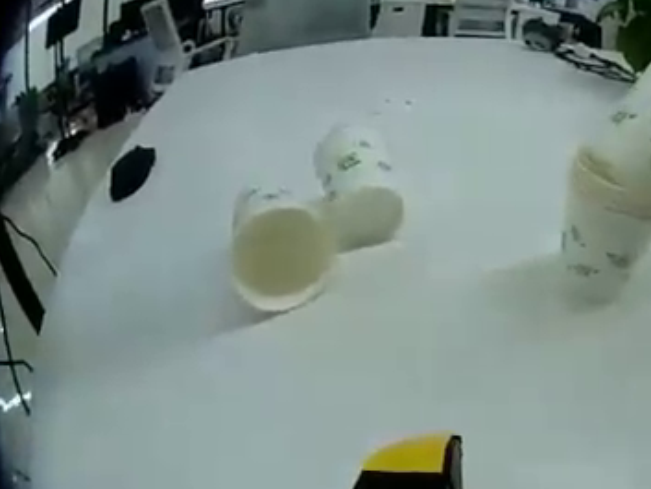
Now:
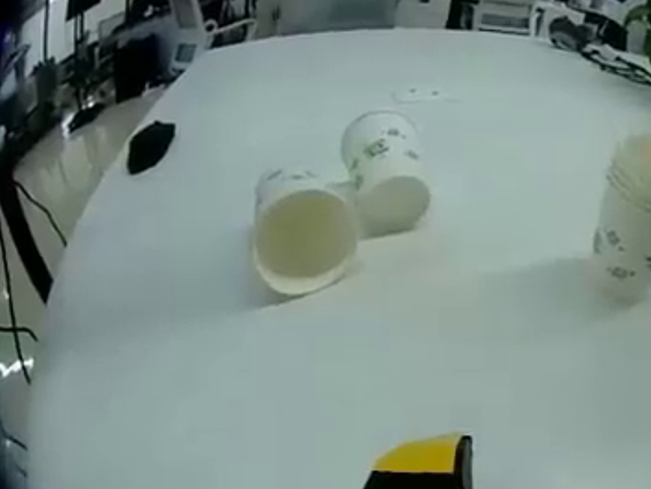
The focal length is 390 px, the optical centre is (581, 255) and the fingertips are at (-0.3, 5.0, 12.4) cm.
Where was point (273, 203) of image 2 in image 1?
[248, 222]
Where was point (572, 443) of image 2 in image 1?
[556, 446]
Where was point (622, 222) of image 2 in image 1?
[582, 219]
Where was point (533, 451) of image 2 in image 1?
[519, 454]
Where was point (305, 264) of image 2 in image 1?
[283, 281]
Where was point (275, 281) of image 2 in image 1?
[256, 299]
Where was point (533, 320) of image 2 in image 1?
[508, 323]
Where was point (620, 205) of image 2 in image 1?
[579, 203]
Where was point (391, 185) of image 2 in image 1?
[364, 197]
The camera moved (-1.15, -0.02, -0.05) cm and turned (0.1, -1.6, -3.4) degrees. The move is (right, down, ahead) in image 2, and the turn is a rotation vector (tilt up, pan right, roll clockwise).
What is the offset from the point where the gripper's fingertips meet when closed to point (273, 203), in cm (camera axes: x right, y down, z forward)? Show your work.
Same point in image 1: (248, 222)
Lens distortion: too large to triangulate
Depth by eye ≈ 17.1 cm
Right of the camera ≈ -17.6 cm
Down from the camera ≈ -3.0 cm
From the fingertips = (right, down, depth) − fingertips = (-17.6, -3.0, 17.1) − (-0.3, 5.0, 12.4) = (-17.3, -8.0, 4.7) cm
Between the fingers? no
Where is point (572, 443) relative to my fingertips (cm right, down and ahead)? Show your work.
Same point in image 1: (556, 446)
Lens distortion: too large to triangulate
Depth by eye ≈ 19.9 cm
Right of the camera ≈ -0.5 cm
Down from the camera ≈ 10.4 cm
From the fingertips = (right, down, depth) − fingertips = (-0.5, 10.4, 19.9) − (-0.3, 5.0, 12.4) = (-0.2, 5.4, 7.5) cm
Between the fingers? no
